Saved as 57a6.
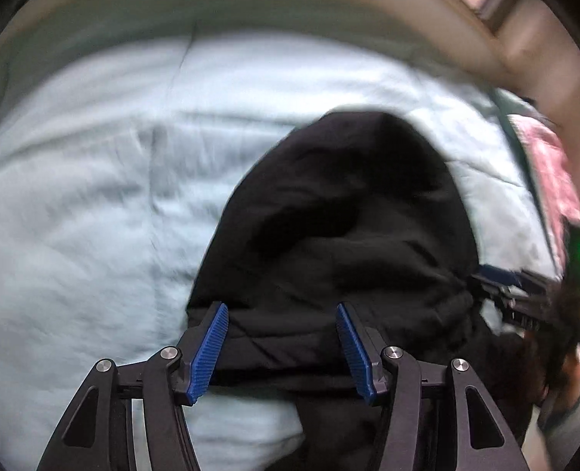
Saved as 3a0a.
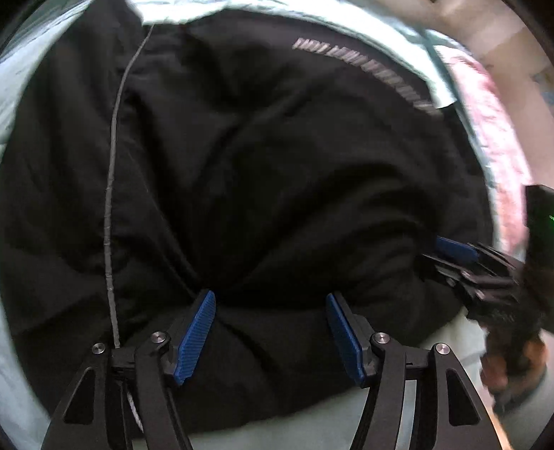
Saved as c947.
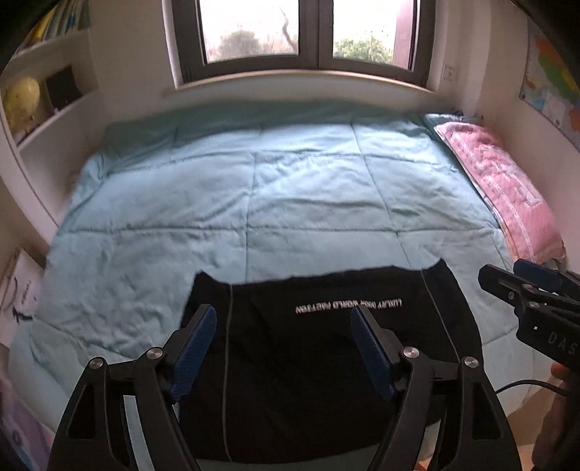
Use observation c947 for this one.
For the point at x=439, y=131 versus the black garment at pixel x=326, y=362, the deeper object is the point at x=439, y=131.
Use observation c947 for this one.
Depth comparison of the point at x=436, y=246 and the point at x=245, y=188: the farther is the point at x=245, y=188.
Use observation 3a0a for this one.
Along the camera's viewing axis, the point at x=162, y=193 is six inches out.
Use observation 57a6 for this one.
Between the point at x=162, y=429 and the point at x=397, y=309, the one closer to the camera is the point at x=162, y=429.
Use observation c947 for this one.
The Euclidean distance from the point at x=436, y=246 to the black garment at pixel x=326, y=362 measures seventeen inches.
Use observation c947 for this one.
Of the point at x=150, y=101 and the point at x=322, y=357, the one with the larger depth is the point at x=150, y=101.
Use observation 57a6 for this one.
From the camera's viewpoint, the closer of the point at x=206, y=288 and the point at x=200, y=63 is the point at x=206, y=288.
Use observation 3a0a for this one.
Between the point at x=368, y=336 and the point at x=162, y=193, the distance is six inches.
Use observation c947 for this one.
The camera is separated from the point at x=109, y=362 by thirteen inches.
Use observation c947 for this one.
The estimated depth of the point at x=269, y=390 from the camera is ten inches.
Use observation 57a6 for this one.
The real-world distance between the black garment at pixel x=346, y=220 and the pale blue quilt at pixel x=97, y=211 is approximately six inches.
